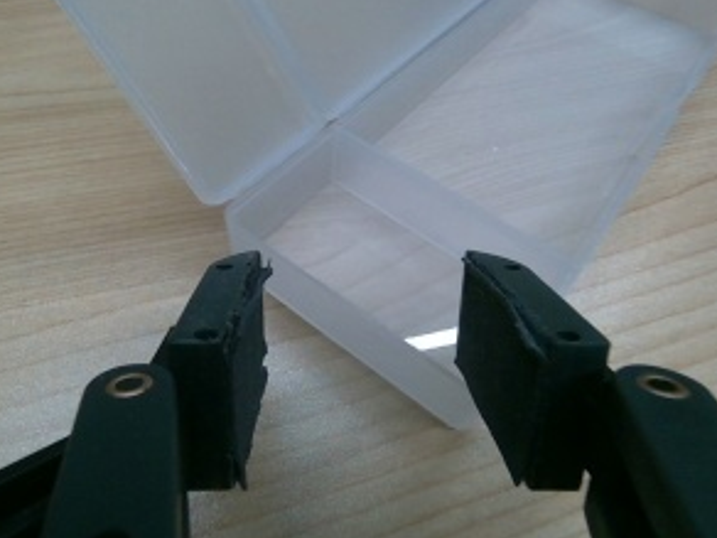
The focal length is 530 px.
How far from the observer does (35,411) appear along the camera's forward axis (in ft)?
0.355

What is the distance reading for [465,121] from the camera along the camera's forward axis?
179 mm

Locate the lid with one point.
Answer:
(197,70)

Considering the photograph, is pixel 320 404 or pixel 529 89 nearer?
pixel 320 404

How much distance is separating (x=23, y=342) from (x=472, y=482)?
4.11 inches

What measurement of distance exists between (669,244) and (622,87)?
7.1cm

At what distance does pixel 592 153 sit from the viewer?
17.7 centimetres

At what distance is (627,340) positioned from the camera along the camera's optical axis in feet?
0.455

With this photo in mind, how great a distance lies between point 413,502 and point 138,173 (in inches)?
4.44

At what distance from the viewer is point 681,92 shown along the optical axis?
0.198 m

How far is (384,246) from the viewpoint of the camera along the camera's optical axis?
0.478 ft

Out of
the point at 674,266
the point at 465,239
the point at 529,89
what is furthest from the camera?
the point at 529,89

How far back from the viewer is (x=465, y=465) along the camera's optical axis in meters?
0.116

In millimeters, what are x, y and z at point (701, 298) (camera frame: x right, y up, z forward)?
(91, -8, 149)

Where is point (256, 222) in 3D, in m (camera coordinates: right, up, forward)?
(-0.025, 0.011, 0.126)

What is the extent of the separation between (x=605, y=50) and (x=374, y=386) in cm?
16.9

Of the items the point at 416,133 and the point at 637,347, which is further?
the point at 416,133

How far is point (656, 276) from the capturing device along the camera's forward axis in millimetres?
152
